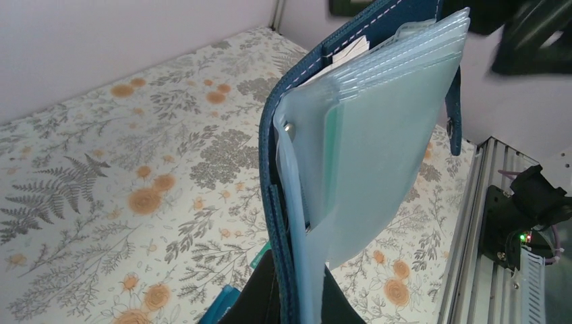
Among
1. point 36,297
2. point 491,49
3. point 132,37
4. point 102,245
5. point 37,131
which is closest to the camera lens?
point 36,297

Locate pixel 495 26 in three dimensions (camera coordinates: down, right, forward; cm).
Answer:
(-7.4, 11.4, 15.8)

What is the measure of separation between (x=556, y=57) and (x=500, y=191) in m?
0.65

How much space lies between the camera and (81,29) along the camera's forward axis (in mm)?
479

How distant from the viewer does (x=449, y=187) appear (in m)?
0.62

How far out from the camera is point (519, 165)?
737mm

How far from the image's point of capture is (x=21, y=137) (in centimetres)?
45.3

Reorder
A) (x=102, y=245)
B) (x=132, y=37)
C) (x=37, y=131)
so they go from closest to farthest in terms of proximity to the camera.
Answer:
1. (x=102, y=245)
2. (x=37, y=131)
3. (x=132, y=37)

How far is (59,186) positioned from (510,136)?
3.256 ft

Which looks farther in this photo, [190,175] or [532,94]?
[532,94]

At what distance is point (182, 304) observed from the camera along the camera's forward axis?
1.173 feet

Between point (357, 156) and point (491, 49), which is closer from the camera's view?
point (357, 156)

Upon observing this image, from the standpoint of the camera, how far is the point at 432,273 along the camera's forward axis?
1.551ft

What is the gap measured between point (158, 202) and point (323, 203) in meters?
0.41

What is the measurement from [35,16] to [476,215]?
32.60 inches

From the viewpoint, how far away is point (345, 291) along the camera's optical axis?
1.375ft

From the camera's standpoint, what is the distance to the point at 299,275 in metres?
0.06

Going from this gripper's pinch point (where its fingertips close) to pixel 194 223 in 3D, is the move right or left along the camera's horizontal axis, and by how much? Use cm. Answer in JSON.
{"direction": "left", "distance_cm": 13.9}

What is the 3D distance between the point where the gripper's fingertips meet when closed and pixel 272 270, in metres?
0.02

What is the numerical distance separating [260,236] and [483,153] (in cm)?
65.1

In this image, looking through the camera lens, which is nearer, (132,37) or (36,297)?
(36,297)

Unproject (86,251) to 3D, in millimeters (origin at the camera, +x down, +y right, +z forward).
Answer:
(115, -257, 369)

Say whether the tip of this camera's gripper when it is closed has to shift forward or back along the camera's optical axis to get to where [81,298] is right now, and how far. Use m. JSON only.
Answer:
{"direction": "forward", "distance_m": 0.242}

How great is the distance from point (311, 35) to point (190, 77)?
1.455ft

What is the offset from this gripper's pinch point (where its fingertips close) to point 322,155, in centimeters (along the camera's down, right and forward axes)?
(-3.6, 0.8, -1.5)

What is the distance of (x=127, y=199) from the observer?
0.43 m

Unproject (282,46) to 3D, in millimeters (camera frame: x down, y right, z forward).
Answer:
(-333, -12, 846)
